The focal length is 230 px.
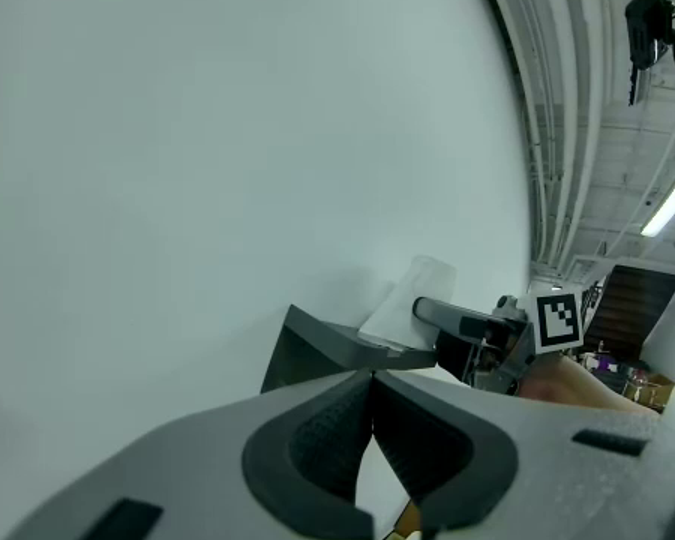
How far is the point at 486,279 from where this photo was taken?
0.783 meters

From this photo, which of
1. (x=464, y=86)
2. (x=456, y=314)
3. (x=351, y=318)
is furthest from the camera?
(x=464, y=86)

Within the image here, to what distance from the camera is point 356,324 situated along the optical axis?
298 millimetres

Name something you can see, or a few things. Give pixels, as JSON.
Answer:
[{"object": "holder", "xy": [318, 351]}]

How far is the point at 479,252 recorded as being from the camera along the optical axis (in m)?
0.642

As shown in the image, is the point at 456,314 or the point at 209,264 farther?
the point at 456,314

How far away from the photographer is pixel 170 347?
156mm

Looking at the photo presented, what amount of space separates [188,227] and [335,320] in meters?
0.183

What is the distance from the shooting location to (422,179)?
0.345m

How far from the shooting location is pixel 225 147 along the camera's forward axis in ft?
0.517

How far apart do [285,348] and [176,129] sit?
0.211 meters

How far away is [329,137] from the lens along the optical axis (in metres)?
0.217

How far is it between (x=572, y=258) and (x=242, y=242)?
4139 millimetres

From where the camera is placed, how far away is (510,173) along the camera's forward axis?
89.0 centimetres

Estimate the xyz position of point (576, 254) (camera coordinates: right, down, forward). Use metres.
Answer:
(3.365, -0.201, 2.185)

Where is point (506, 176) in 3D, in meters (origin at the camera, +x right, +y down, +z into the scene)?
(0.764, -0.433, 0.820)

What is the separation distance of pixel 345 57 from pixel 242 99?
0.145 metres

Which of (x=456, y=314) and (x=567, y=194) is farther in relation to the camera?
(x=567, y=194)
